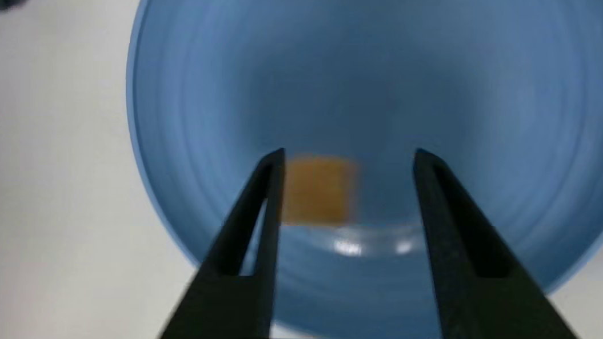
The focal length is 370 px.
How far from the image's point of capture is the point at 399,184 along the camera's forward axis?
0.544 feet

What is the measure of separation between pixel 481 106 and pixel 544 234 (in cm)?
5.9

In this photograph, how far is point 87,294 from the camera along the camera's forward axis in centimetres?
20.0

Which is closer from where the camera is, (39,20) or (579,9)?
(579,9)

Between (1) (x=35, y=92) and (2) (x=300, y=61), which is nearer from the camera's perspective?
(2) (x=300, y=61)

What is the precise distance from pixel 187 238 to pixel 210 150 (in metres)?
0.041

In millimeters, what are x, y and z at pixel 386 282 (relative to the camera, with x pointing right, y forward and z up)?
(39, 167, -52)

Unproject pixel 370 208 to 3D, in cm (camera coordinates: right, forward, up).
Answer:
(3.2, 17.0, -1.8)

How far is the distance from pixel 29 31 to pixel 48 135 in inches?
2.01

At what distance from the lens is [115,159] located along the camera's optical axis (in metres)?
0.188

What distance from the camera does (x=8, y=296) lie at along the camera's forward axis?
8.18 inches

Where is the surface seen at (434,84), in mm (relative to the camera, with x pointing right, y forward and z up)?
(57, 158, 37)

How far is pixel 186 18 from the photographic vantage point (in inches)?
6.26

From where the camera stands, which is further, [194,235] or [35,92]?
[35,92]

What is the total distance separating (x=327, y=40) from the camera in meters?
0.164

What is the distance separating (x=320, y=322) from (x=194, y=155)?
0.094m

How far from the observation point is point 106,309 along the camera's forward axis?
0.199 meters

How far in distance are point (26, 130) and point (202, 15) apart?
11.4 centimetres

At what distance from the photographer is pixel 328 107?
167 millimetres

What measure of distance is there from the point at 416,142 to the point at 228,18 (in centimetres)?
9.8

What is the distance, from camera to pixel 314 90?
16.7 centimetres
